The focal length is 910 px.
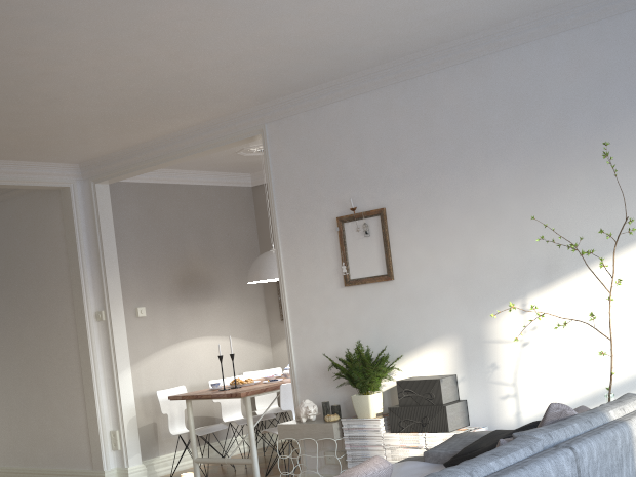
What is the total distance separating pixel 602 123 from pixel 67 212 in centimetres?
466

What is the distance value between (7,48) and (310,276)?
2576 mm

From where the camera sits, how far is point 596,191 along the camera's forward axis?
5008mm

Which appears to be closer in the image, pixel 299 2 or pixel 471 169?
pixel 299 2

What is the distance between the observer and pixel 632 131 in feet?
16.0

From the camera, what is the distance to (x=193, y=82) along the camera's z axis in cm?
564

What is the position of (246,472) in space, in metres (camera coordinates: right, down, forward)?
(-0.61, 2.01, 7.67)

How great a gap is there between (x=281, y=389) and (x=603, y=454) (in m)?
3.61

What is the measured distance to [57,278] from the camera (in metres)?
7.94

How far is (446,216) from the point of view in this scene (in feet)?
18.4

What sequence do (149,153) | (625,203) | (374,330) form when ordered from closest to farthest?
(625,203), (374,330), (149,153)

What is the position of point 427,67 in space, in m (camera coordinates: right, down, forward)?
(0.66, -1.04, 5.64)

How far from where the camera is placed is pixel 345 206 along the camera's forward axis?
6096mm

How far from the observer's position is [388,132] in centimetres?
587

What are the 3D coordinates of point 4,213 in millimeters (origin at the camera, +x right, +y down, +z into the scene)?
(-2917, -227, 8446)

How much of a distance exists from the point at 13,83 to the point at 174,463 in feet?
13.7

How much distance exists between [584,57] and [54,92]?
3.04 m

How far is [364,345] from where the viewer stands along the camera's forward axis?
6009mm

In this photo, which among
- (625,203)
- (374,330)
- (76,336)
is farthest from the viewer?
(76,336)

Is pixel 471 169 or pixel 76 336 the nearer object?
pixel 471 169

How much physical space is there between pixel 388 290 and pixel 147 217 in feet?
10.7

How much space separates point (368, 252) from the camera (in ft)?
19.6

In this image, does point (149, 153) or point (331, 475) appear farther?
point (149, 153)
